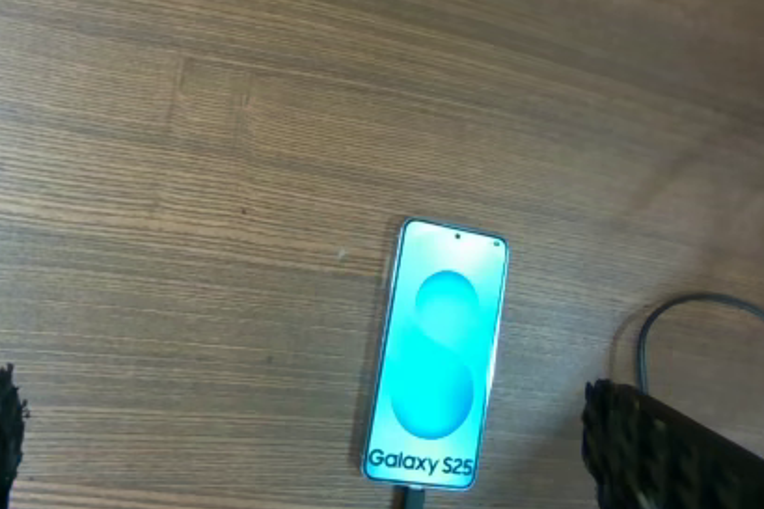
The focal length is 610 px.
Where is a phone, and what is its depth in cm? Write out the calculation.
Location: (453, 258)
Edges: (417, 483), (457, 225)
Size in pixels = sqrt((457 - 417)^2 + (483 - 225)^2) = 261 px
Physical size ≈ 14.5 cm
Distance from the camera = focal length * physical size / size in pixels = 610 * 14.5 / 261 = 33.9 cm
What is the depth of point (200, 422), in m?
0.310
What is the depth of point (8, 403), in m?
0.093
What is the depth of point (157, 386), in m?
0.306
